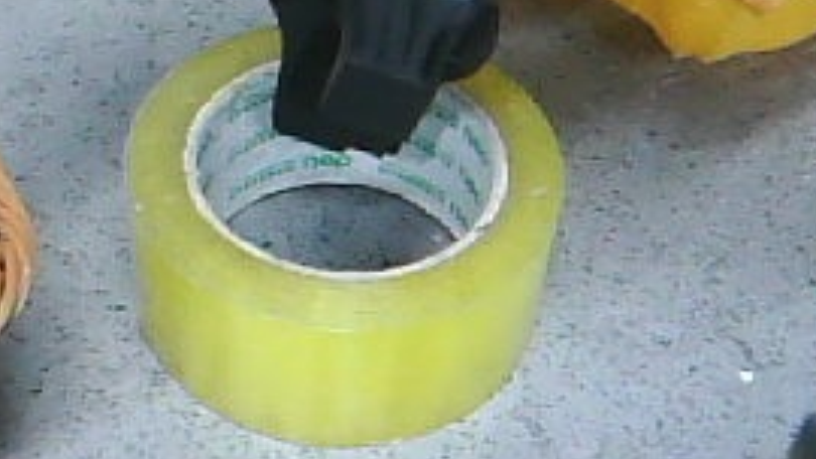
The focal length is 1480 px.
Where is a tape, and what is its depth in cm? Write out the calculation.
Pixel: (327, 357)
Edge pixels: (133, 210), (541, 278)
Size in the image = √((541 - 133)² + (278 - 210)²) = 414 px
Actual size ≈ 10.0 cm
Depth = focal length · actual size / size in the image = 1480 · 10.0 / 414 = 35.7 cm
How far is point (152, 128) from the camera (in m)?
0.374
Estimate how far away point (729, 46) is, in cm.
43.6
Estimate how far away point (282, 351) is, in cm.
34.5
